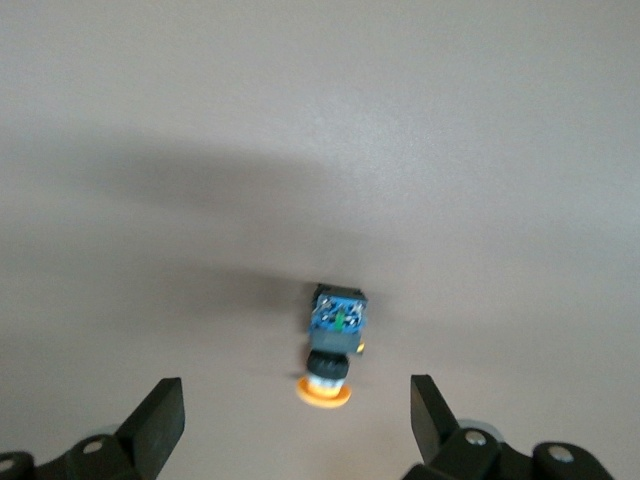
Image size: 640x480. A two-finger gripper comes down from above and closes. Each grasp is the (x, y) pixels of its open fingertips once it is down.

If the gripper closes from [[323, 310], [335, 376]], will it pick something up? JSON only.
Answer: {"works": false, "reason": "too_narrow"}

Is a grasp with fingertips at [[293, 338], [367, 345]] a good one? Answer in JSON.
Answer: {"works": true}

